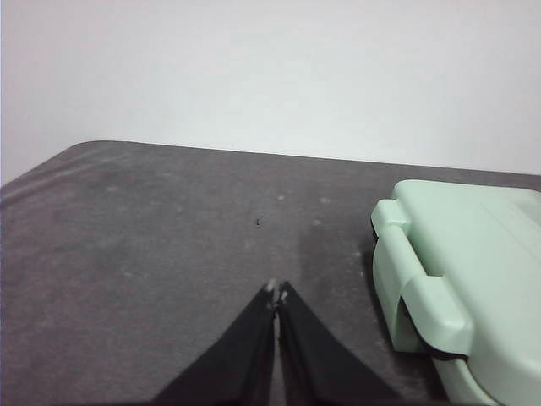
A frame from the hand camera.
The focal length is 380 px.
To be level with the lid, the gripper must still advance 6.6 in.
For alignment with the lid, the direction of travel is right.
